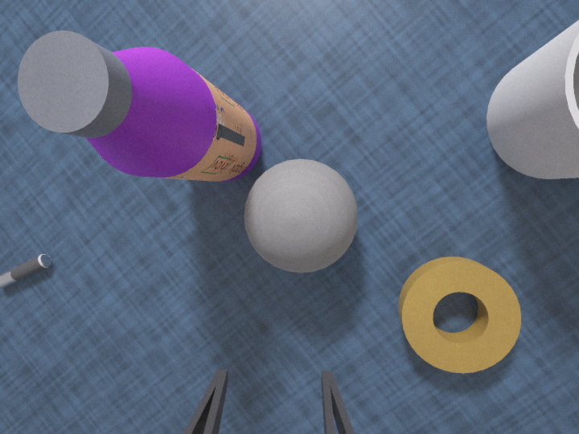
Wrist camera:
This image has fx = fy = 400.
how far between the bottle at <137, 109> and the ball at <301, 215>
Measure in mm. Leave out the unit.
95
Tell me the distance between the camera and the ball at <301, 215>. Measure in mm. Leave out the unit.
204
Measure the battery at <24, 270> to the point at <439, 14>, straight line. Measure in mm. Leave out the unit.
334
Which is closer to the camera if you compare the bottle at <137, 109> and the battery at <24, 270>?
bottle
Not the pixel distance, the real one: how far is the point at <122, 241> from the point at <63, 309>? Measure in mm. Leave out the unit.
72
